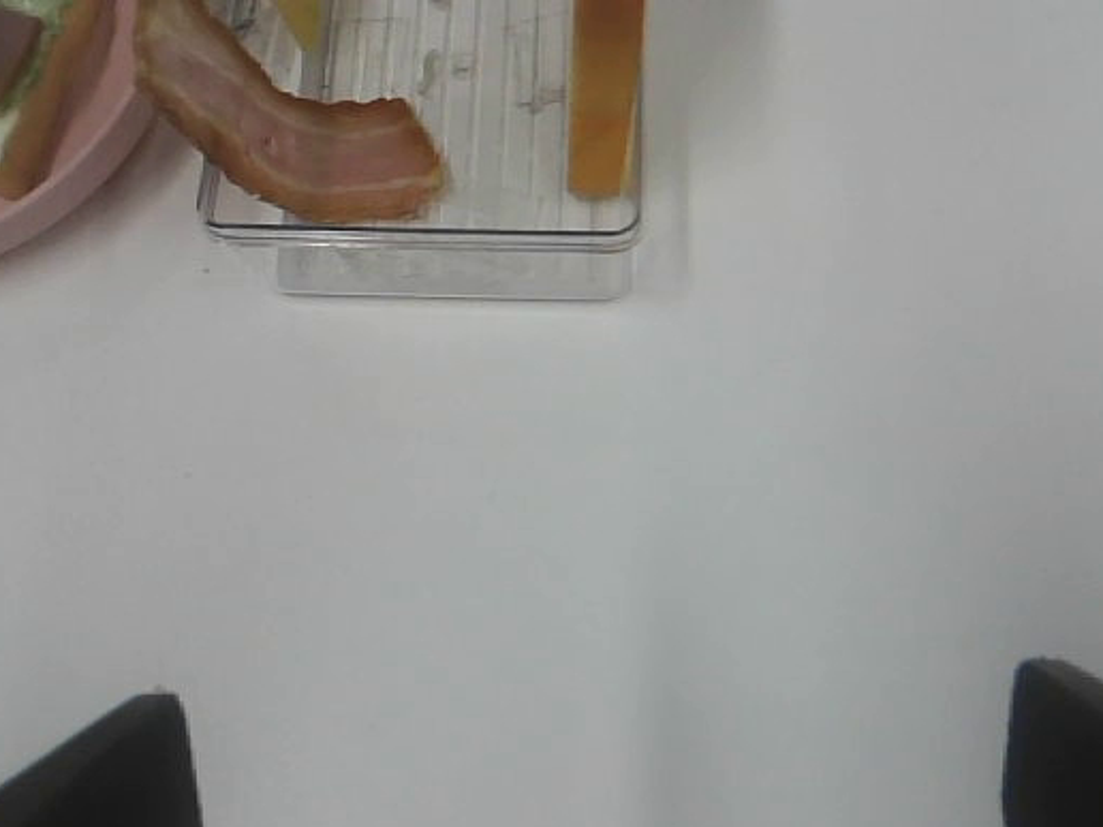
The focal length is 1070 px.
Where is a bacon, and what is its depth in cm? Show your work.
Location: (351, 161)
Edge pixels: (138, 53), (431, 197)
Size in pixels = √((431 - 138)² + (197 - 53)²) = 326 px
Physical size ≈ 10.2 cm
Distance from the camera = focal length · physical size / size in pixels = 1070 · 10.2 / 326 = 33.5 cm
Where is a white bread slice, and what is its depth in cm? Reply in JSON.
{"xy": [13, 172], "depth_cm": 36.0}
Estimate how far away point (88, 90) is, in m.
0.38
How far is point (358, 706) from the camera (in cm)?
32.2
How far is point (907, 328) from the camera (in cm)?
35.4
